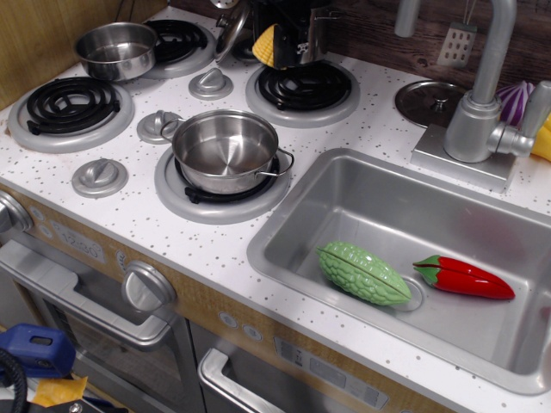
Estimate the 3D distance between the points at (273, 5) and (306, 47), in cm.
4.7
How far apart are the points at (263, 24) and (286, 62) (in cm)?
4.8
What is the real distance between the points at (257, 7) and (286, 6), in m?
0.05
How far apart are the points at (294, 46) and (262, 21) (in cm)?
6.5
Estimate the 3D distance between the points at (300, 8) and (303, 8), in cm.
0.3
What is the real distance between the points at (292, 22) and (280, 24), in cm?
3.5
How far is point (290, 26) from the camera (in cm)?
46.1
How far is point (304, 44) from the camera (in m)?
0.46
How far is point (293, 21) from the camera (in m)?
0.45
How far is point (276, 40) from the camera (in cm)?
47.4
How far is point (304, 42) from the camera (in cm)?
46.0
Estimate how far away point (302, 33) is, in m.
0.45
